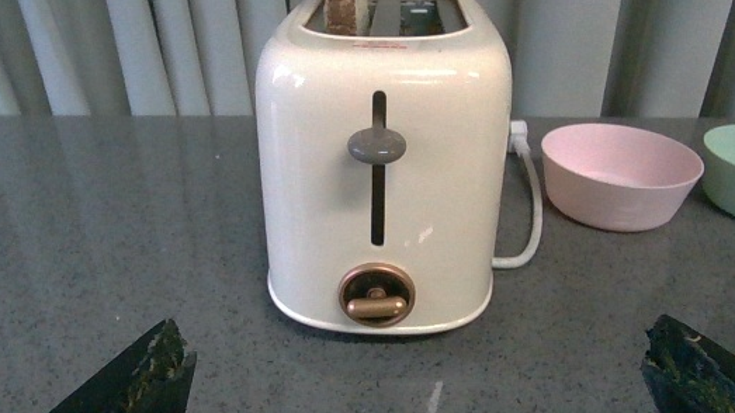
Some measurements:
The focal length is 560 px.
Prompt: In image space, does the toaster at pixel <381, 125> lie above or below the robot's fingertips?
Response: above

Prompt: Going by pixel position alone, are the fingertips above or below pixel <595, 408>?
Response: above

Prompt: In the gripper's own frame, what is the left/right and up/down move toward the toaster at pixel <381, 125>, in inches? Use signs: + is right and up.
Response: +0.1, -0.9

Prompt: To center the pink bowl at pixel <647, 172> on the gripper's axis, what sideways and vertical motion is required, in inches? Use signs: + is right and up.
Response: +9.3, -5.5

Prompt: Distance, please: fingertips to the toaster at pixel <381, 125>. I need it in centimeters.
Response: 15.5

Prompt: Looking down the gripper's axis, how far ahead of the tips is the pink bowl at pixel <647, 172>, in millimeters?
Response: 342

